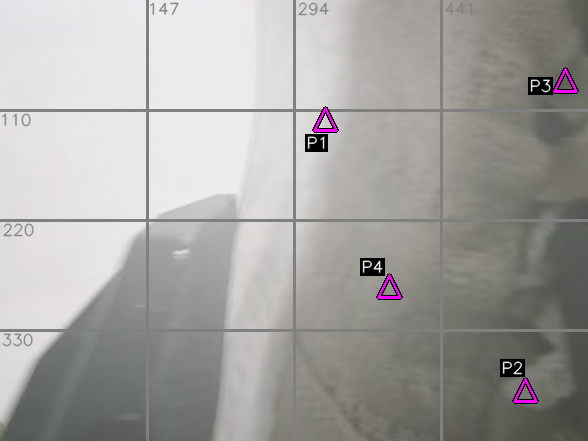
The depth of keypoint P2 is 0.097 m.
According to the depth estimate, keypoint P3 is 0.090 m from the camera.
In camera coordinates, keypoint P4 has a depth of 0.098 m.
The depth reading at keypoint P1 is 0.098 m.
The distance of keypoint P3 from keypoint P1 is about 0.033 m.
